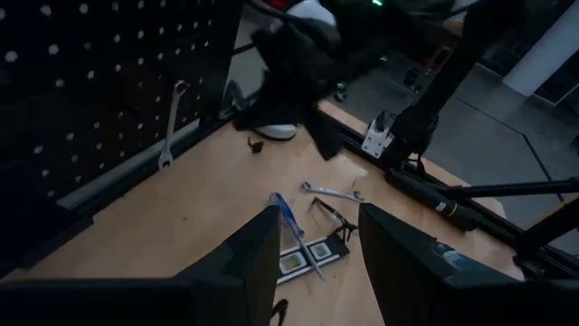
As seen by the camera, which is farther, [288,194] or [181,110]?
[288,194]

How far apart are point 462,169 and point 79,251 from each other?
9.997 feet

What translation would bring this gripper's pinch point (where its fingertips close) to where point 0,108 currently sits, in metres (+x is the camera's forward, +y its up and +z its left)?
(0.129, 0.066, 0.249)

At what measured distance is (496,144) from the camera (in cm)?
355.5

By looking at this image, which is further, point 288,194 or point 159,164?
point 288,194

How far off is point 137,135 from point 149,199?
0.316ft

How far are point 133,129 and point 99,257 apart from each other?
0.556 ft

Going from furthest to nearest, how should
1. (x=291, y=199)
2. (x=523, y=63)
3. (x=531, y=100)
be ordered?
1. (x=531, y=100)
2. (x=523, y=63)
3. (x=291, y=199)

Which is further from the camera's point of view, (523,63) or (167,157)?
(523,63)

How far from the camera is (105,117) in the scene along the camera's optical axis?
345 mm

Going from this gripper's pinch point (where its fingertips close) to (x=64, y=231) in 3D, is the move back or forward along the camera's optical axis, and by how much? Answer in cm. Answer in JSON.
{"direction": "forward", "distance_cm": 14.5}

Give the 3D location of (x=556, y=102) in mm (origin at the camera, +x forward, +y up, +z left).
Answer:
(5268, 1145, -4830)

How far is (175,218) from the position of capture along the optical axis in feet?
1.405

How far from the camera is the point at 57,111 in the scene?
28.6 centimetres

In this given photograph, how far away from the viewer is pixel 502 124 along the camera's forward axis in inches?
167.82

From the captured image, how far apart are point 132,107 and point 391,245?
392mm

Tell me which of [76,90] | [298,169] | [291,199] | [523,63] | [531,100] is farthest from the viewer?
[531,100]

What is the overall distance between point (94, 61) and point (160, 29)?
0.093m

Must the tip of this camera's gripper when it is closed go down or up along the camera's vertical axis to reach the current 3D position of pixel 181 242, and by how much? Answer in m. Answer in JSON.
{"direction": "down", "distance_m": 0.087}

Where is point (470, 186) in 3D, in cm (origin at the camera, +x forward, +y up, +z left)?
(67.5, -4.9, -41.7)

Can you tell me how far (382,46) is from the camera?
313 mm

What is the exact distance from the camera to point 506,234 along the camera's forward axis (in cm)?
69.7

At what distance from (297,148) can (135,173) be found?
34.1 centimetres

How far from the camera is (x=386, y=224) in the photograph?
0.085 metres

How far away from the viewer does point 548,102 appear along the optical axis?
5353 millimetres

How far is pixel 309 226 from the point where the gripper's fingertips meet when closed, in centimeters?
41.1

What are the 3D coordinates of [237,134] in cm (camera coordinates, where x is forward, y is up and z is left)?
(62.2, 6.6, 11.5)
